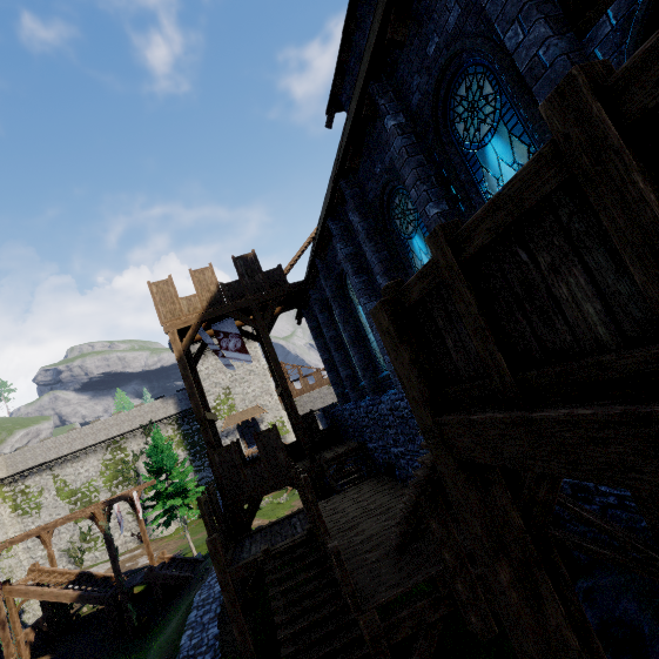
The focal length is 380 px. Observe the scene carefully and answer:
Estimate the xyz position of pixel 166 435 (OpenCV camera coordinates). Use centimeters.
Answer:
(-2182, 1419, 4901)

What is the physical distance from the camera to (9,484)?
146ft

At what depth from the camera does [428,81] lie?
260 inches

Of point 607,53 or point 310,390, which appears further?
point 310,390

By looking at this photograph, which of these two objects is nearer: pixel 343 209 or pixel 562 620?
pixel 562 620

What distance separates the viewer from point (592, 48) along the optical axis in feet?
13.4

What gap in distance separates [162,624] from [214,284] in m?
18.7

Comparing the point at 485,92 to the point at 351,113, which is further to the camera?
the point at 351,113

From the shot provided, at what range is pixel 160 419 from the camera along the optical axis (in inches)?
1926

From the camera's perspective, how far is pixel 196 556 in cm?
2725

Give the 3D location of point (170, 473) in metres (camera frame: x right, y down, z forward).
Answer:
(-14.10, 12.88, 32.56)

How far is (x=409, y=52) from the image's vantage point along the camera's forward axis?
6791mm

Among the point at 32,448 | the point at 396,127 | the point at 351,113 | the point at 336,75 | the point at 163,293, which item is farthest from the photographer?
the point at 32,448

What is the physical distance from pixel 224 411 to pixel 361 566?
4334cm

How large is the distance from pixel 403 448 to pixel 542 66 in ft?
33.3

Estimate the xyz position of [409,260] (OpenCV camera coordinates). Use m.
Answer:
(1.93, -1.67, 9.30)

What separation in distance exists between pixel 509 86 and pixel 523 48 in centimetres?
83

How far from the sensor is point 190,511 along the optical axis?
29.7 m

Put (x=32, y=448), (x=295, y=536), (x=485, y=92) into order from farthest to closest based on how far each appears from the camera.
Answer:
1. (x=32, y=448)
2. (x=295, y=536)
3. (x=485, y=92)

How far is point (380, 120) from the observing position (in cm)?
756

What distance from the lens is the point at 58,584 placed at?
82.8 feet

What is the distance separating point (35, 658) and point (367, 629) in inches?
1164

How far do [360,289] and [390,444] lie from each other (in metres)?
5.42
